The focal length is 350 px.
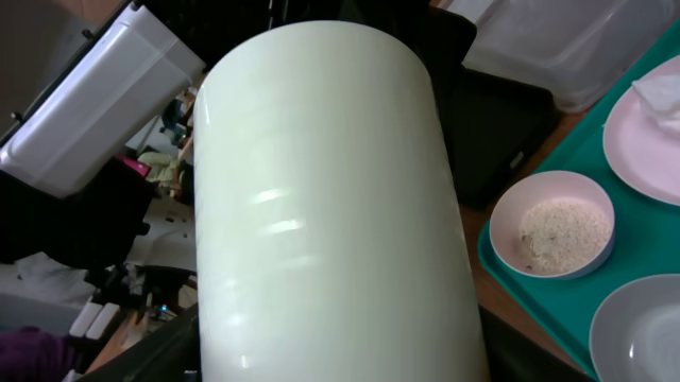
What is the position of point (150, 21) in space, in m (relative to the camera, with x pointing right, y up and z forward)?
(-0.107, 0.096, 0.196)

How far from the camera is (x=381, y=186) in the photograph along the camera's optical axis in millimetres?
71

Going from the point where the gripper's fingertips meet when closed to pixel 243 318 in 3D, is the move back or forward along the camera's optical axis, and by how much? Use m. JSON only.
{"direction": "back", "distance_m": 0.029}

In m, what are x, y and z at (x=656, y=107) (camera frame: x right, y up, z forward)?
(0.340, 0.087, 0.364)

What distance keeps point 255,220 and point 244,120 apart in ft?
0.08

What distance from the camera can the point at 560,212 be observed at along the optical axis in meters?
0.38

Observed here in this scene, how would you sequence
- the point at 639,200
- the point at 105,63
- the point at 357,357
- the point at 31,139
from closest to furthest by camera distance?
the point at 357,357 → the point at 105,63 → the point at 31,139 → the point at 639,200

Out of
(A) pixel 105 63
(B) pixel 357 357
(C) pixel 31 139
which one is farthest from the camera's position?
(C) pixel 31 139

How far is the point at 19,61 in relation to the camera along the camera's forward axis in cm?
240.2

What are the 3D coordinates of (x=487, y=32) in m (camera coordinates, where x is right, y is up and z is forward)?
(0.281, 0.294, 0.639)

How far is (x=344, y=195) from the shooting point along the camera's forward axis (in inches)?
2.70

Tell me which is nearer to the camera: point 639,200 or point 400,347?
point 400,347

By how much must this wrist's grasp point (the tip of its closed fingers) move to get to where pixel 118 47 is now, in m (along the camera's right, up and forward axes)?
(-0.130, 0.119, 0.108)

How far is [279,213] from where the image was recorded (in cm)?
6.9

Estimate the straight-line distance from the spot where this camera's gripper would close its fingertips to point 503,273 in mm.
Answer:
383

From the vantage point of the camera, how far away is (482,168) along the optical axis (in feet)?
1.62

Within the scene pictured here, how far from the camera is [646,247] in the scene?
1.064ft

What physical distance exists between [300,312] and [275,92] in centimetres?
4.6

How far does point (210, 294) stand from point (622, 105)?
0.48m

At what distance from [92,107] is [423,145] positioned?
239mm

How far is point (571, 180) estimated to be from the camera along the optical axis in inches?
14.51

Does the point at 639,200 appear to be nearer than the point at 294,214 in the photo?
No

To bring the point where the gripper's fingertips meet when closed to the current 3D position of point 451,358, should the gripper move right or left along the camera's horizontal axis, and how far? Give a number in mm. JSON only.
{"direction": "right", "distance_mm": 22}

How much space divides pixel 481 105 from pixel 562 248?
27.5 centimetres

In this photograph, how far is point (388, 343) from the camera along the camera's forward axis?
0.200 feet

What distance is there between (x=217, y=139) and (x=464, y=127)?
1.785 ft
